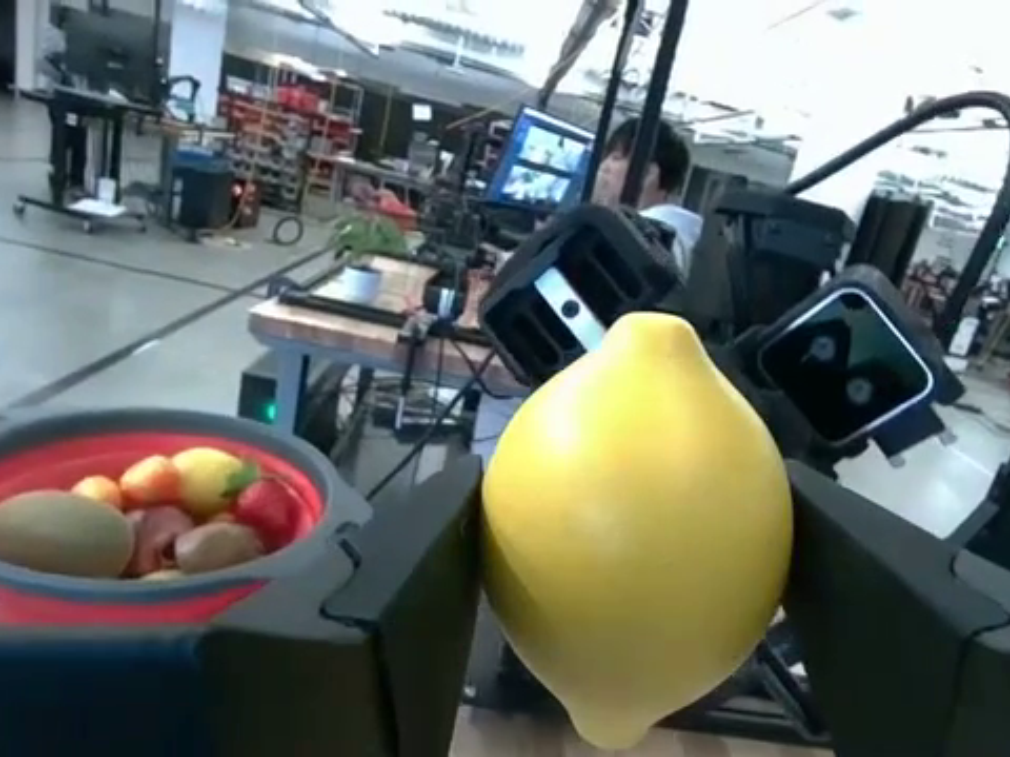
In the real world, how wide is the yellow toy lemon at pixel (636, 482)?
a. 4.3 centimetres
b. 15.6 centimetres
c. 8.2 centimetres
a.
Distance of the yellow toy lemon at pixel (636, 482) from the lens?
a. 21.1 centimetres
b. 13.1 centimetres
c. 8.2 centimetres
c.
